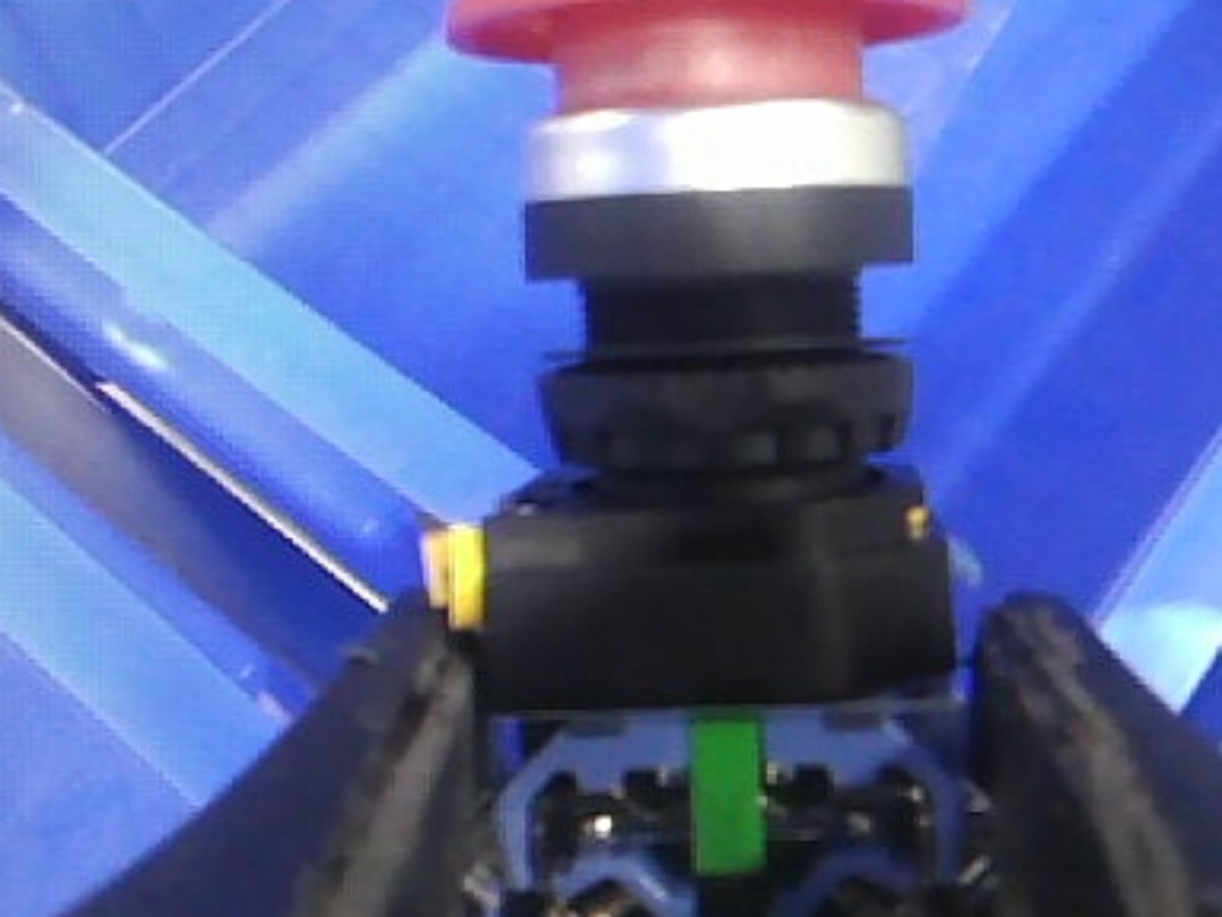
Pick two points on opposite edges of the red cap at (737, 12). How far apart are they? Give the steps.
Real size ≈ 3.7 cm
Opposite edges: (449, 29), (964, 0)
Apparent size = √((964 - 449)² + (29 - 0)²) = 516 px
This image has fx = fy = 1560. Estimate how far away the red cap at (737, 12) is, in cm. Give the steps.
Depth = focal length × real size / apparent size = 1560 × 3.7 / 516 = 11.2 cm
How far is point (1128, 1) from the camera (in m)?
0.486
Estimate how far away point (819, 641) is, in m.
0.105
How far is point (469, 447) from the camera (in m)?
0.233
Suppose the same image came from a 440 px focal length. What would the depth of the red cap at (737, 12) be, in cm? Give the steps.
Depth = focal length × real size / apparent size = 440 × 3.7 / 516 = 3.2 cm
